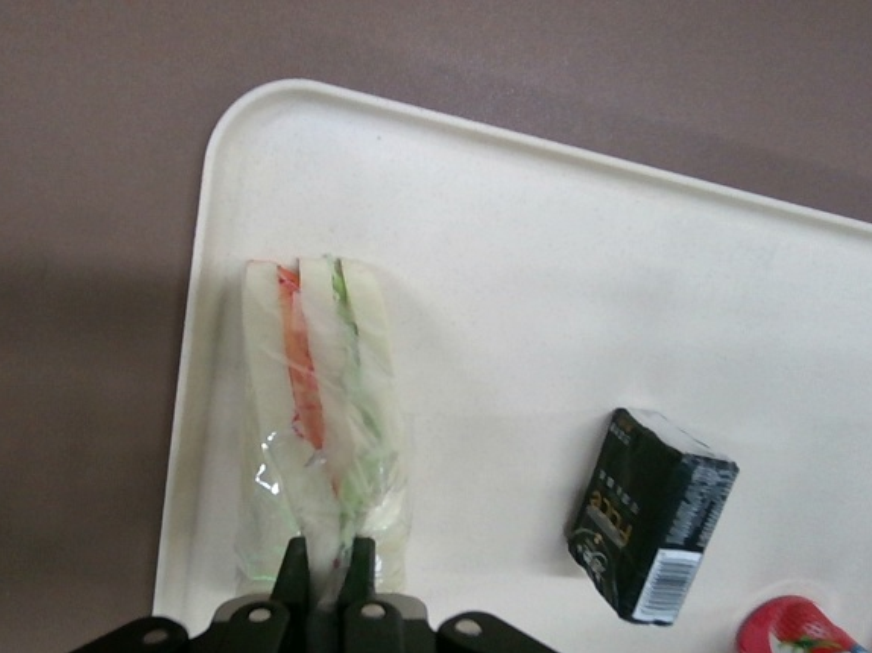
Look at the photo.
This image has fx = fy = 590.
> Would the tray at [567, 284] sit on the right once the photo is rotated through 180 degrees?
No.
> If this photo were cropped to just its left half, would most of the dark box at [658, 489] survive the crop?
No.
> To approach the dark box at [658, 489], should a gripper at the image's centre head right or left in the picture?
Right.
